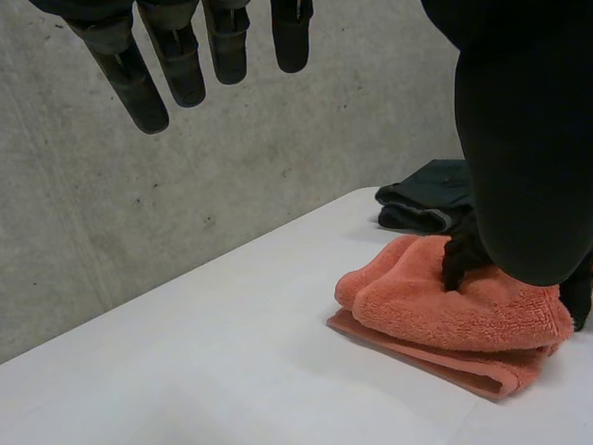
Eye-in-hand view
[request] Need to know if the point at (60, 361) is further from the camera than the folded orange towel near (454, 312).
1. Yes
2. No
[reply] 1. Yes
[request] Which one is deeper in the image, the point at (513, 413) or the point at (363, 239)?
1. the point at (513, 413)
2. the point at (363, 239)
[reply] 2. the point at (363, 239)
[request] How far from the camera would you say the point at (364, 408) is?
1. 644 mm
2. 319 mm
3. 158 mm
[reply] 2. 319 mm
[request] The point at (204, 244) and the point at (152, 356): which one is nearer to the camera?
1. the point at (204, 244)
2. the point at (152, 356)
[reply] 2. the point at (152, 356)
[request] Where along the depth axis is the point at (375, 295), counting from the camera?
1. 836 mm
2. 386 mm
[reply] 2. 386 mm
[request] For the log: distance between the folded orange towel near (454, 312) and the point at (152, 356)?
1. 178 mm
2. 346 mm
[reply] 2. 346 mm
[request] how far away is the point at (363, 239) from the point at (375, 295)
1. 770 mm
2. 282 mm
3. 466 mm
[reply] 2. 282 mm
